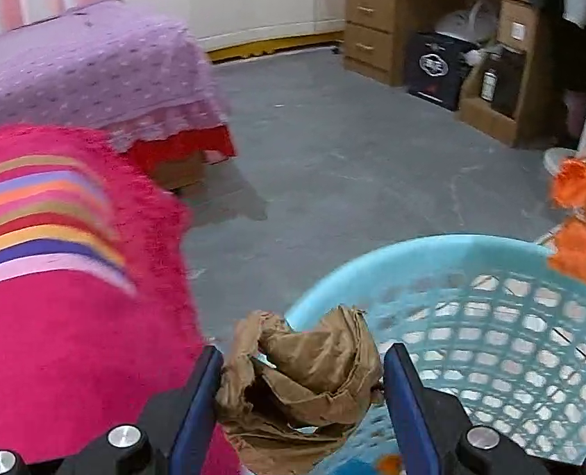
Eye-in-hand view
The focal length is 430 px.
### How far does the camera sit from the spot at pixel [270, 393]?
Approximately 10.2 centimetres.

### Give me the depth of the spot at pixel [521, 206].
Maybe 115.3 centimetres.

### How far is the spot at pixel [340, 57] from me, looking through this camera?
Roughly 237.2 centimetres from the viewpoint.

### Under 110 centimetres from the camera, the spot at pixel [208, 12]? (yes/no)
No.

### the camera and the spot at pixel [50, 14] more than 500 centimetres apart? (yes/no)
No.

